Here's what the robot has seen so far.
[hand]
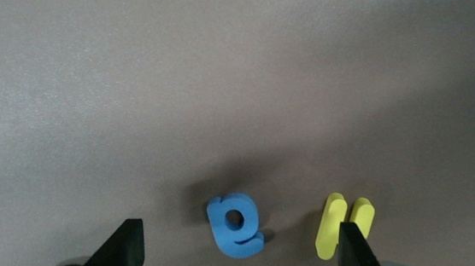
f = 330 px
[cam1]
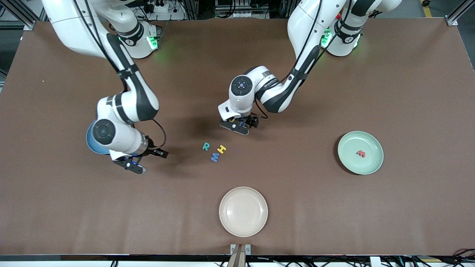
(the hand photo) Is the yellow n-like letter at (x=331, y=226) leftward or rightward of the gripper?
right
